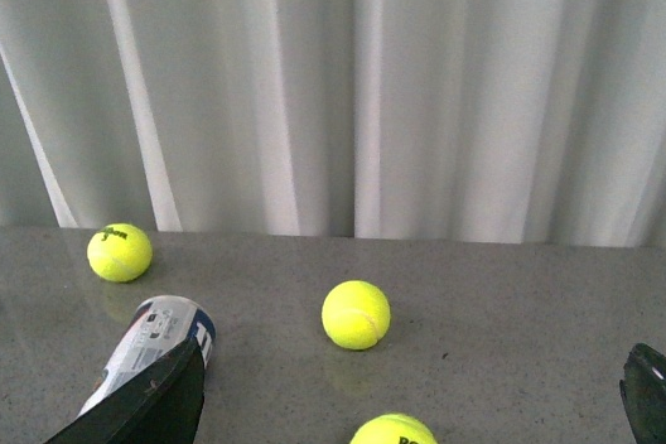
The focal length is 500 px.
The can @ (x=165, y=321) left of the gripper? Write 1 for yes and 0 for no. 1
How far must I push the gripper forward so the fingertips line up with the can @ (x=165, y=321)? 10.0 inches forward.
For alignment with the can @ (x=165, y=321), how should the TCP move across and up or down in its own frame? 6.9 inches left, 7.8 inches down.
